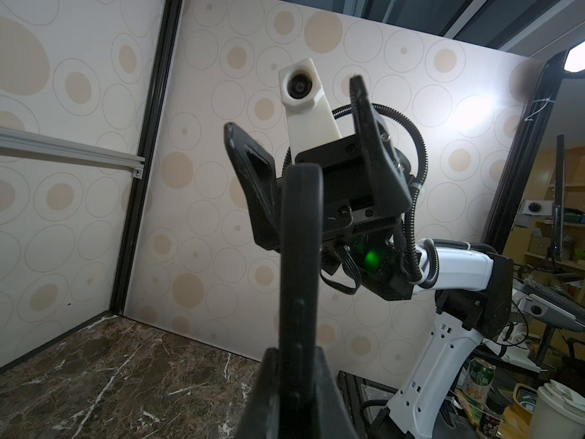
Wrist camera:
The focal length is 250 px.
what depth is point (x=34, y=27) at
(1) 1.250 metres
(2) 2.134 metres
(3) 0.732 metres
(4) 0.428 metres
4
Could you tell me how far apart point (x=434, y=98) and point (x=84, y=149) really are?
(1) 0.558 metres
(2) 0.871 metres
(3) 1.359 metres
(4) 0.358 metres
2
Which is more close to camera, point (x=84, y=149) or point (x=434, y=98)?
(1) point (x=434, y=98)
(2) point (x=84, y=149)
2
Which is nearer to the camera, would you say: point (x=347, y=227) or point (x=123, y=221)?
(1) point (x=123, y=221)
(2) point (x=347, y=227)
2
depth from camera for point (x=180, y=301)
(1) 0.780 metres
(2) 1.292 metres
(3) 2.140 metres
1
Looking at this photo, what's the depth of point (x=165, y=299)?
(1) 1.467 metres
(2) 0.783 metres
2
